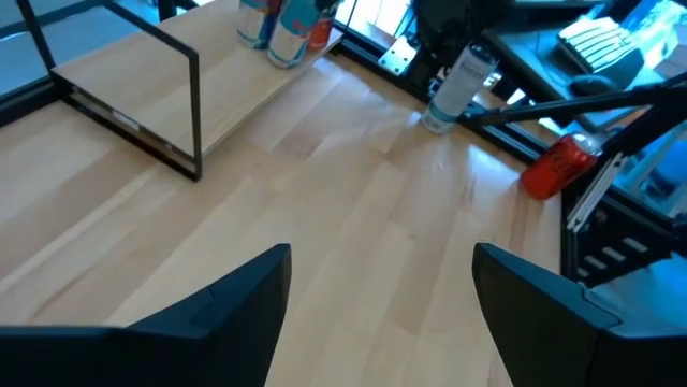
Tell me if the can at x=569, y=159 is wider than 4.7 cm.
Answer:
yes
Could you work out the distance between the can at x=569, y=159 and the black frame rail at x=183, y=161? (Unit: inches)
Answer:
22.1 in
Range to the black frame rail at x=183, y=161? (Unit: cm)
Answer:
40.7 cm
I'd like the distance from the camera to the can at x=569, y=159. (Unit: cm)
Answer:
54.3 cm
